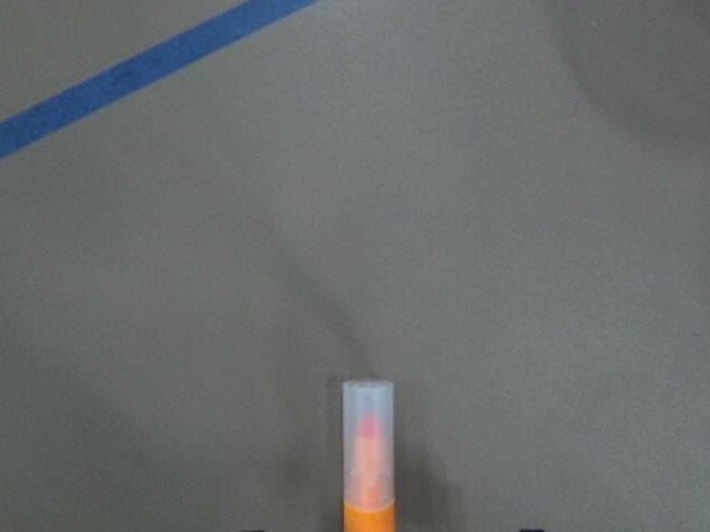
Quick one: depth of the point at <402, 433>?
Estimated at 16.9 centimeters.
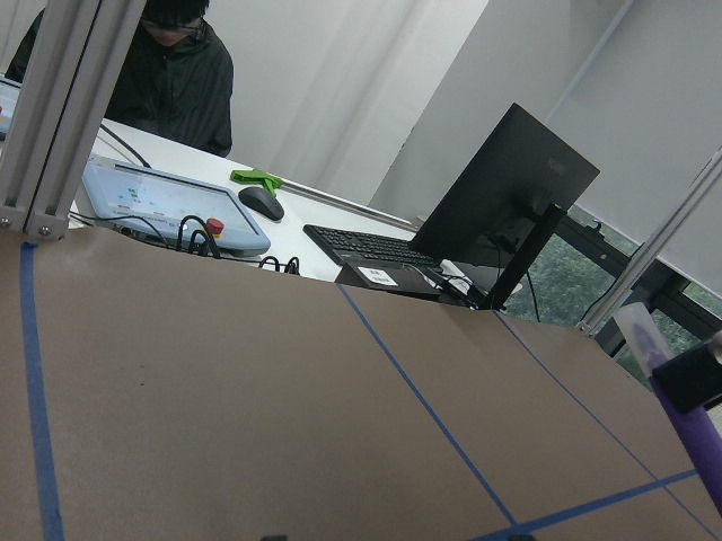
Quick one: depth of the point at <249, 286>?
Estimated at 62.6 centimeters.
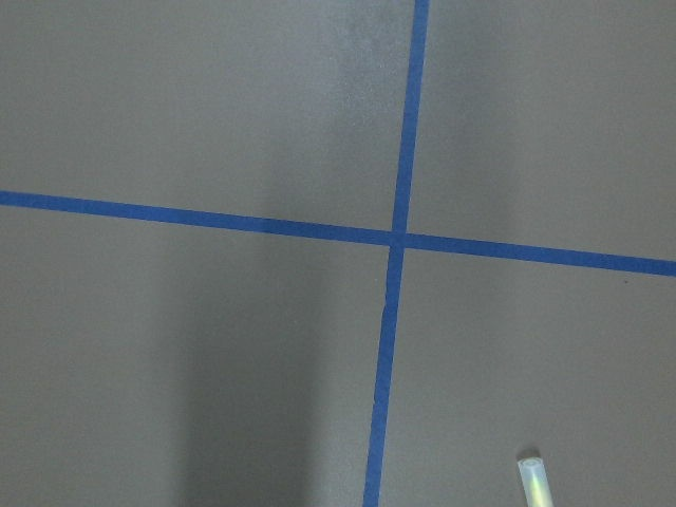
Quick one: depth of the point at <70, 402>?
Estimated at 32.9 centimeters.
